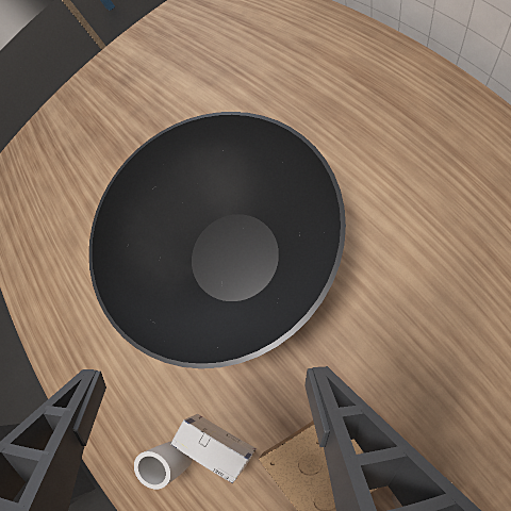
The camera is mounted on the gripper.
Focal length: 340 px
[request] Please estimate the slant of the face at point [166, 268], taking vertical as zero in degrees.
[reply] about 43°
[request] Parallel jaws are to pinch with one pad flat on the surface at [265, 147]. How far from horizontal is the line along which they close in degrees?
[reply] about 25°
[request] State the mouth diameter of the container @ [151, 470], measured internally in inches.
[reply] about 1 in
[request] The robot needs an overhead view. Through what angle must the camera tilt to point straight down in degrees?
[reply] about 20°
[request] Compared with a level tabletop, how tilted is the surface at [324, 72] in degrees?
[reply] about 0°
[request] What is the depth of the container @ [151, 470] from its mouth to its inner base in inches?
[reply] about 2 in
